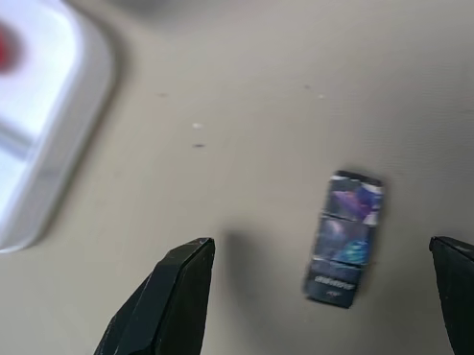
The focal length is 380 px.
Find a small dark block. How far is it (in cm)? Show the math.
Position in the image: (344, 240)
Endpoints: (329, 304), (361, 173)
Size in pixels = √((361 - 329)² + (304 - 173)²) = 135 px
Physical size ≈ 4.2 cm
Distance = focal length · physical size / size in pixels = 380 · 4.2 / 135 = 11.8 cm
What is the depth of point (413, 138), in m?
0.124
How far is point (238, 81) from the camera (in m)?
0.124
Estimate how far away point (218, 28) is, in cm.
12.2
